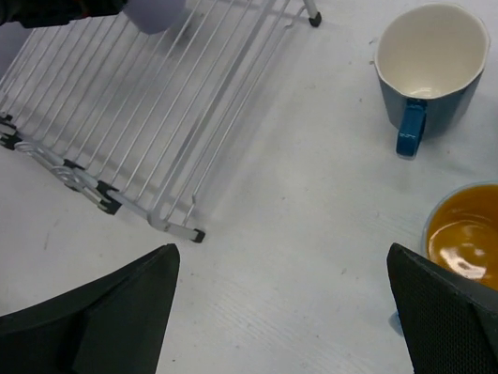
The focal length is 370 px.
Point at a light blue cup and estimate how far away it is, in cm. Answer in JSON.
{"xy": [431, 51], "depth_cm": 28.2}
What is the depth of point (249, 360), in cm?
37.1
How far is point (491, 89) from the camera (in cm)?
36.4
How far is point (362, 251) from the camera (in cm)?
36.4
